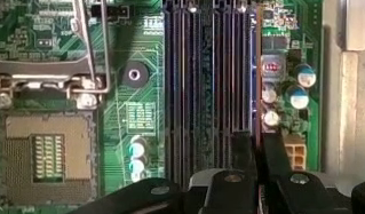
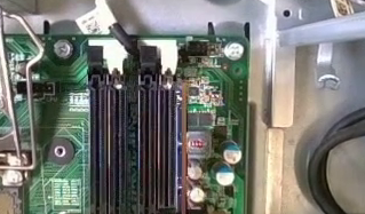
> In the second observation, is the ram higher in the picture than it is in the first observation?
no
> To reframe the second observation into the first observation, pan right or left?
left
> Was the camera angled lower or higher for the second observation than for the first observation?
higher
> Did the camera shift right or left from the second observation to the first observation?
left
